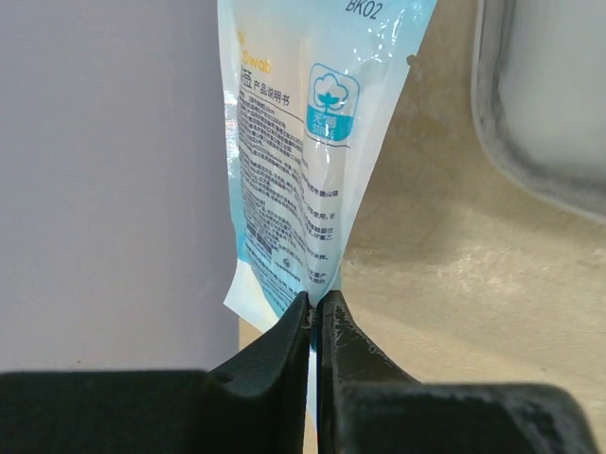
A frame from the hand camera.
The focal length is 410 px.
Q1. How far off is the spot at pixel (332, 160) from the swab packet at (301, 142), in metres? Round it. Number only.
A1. 0.01

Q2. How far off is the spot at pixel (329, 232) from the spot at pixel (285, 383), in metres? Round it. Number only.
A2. 0.06

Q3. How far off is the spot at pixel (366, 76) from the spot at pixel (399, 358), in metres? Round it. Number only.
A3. 0.17

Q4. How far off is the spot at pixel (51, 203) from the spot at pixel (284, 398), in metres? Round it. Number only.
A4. 0.18

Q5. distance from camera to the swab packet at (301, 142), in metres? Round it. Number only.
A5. 0.12

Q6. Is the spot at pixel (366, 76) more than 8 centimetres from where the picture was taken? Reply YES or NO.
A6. YES

